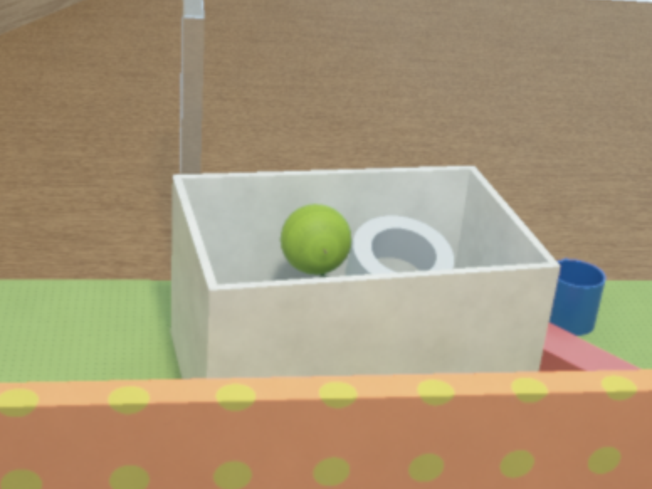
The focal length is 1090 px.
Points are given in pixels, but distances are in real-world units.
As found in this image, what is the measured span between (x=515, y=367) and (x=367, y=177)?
0.992 feet

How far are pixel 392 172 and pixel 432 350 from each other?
0.270m

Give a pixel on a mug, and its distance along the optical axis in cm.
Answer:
[577, 299], 142.8 cm

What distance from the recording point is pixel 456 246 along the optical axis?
1.429 meters

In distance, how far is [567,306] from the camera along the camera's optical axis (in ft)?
4.714

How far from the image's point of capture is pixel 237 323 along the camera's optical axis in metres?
1.096

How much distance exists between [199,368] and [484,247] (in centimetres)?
39.6

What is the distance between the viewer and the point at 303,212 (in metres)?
1.248

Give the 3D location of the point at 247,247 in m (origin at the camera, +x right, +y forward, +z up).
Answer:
(-0.095, 1.350, -0.004)

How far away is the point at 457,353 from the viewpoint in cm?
118.9

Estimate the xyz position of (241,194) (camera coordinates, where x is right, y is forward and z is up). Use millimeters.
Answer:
(-100, 1312, 60)

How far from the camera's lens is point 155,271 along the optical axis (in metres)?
2.895

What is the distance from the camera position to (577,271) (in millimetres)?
1490

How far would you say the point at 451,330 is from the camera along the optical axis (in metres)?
1.171
